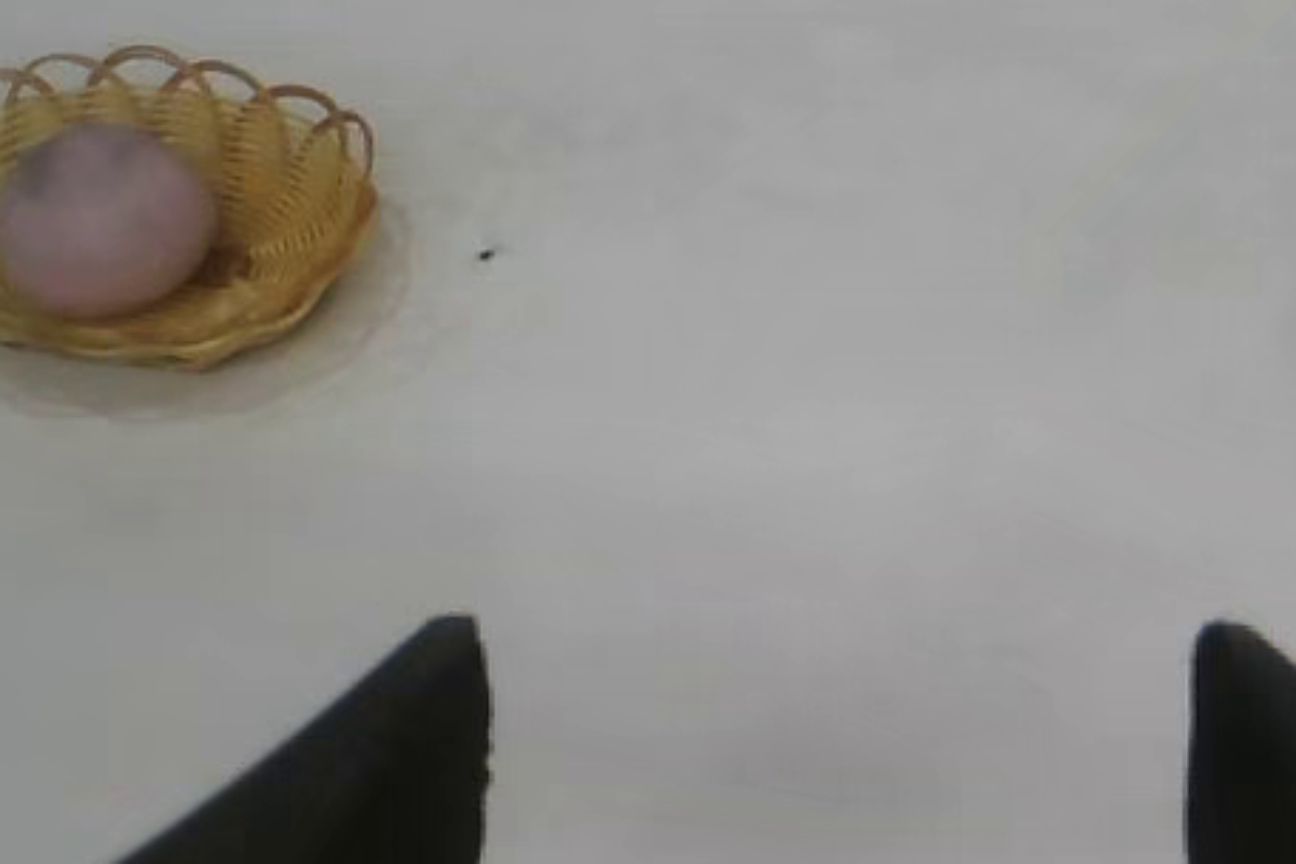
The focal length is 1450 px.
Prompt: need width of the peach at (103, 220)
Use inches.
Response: 2.2 inches

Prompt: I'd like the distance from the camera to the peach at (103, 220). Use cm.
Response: 39.5 centimeters

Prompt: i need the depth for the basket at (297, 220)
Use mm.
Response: 429 millimeters

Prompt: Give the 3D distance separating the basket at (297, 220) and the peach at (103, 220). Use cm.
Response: 5.2 centimeters

